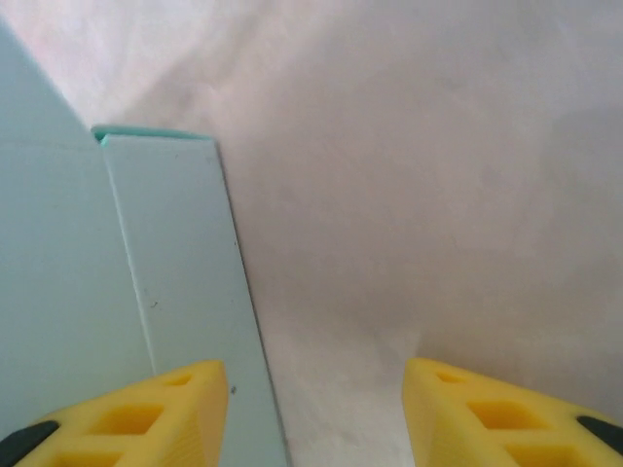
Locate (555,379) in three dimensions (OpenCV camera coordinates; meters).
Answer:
(0.052, 0.030, 0.079)

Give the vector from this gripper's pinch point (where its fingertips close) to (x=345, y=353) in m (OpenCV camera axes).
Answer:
(0.010, -0.001, 0.018)

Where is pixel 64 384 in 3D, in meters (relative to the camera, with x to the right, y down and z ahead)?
(-0.049, 0.030, 0.076)

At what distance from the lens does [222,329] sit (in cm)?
11.4

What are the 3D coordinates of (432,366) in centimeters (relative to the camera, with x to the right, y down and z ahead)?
(2.7, 2.9, 8.3)

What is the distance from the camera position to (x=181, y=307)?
0.339 feet

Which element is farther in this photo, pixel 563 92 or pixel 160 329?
pixel 160 329

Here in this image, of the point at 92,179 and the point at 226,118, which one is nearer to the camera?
the point at 92,179

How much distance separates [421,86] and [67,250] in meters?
0.09

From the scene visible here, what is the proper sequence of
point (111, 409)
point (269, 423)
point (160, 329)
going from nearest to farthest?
point (111, 409) → point (160, 329) → point (269, 423)

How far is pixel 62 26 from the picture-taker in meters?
0.18

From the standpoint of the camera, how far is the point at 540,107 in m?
0.07

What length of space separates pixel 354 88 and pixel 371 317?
60mm

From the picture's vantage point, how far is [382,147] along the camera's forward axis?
0.10 m

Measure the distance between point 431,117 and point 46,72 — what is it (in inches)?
8.19

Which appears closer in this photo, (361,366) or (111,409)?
(111,409)

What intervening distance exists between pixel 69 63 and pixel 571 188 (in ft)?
0.70

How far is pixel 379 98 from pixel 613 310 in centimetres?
6.6

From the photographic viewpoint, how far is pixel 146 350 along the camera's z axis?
0.09m

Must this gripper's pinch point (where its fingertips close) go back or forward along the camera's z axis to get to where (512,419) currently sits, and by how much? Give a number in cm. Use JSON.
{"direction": "back", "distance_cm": 2.3}

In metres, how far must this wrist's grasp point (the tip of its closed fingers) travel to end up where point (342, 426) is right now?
0.03

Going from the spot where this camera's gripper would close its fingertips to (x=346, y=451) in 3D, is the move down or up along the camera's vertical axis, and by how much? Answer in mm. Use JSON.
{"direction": "down", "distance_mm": 31}

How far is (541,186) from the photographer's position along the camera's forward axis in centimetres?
7.6

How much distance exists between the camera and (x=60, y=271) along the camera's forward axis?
7.9 centimetres

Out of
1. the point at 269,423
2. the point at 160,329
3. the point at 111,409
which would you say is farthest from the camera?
the point at 269,423

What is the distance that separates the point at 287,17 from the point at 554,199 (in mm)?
83

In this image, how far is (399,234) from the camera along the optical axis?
95mm
